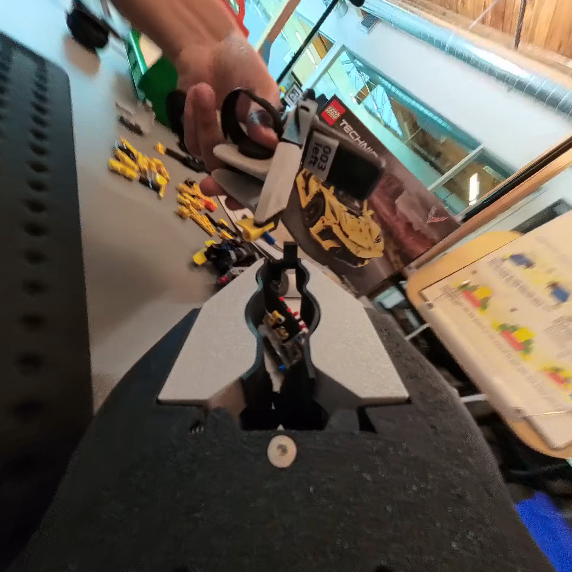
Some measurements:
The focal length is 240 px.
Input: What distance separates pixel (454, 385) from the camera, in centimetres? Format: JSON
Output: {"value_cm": 175.9}
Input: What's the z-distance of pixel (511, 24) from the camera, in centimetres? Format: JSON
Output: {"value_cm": 306.5}
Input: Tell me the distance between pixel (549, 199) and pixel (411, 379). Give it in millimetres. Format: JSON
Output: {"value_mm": 4251}
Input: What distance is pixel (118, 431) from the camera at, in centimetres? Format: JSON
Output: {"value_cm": 5.7}
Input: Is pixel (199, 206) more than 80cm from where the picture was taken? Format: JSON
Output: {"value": false}
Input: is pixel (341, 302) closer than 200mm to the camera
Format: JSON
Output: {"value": true}
